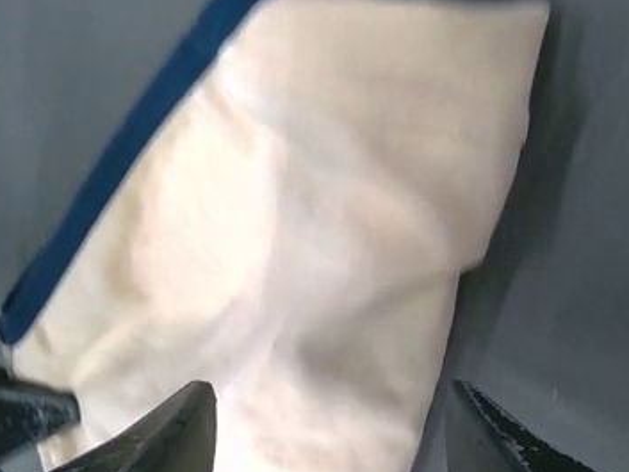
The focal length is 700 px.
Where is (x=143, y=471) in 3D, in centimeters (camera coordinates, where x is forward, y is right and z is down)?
(9.2, -2.3, 3.2)

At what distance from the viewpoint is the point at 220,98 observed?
16.4 cm

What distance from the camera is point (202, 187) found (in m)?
0.182

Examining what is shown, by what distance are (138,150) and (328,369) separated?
74mm

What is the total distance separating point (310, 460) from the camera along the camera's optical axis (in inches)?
6.71

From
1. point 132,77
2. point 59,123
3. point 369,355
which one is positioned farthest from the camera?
point 59,123

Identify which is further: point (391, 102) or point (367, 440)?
point (367, 440)

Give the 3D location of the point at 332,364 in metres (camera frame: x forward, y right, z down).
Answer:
(0.160, 0.004, 0.030)

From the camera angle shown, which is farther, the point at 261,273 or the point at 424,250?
the point at 261,273

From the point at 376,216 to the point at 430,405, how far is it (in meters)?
0.057

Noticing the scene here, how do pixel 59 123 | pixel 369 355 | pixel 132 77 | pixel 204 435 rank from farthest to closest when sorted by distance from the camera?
pixel 59 123 > pixel 132 77 > pixel 369 355 > pixel 204 435

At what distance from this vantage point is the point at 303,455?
171 mm

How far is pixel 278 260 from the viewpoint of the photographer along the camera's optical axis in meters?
0.164

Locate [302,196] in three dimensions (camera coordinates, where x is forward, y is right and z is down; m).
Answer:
(0.152, -0.003, -0.008)

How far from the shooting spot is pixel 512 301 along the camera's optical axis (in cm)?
15.4

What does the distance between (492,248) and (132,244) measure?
0.335 ft

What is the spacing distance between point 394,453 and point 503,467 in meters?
0.076

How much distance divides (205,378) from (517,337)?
0.090 m

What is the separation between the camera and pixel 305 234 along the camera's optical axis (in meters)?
0.154

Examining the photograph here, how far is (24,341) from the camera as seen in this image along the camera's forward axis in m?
0.222

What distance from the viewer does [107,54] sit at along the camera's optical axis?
217mm

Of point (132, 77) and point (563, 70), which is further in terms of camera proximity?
point (132, 77)
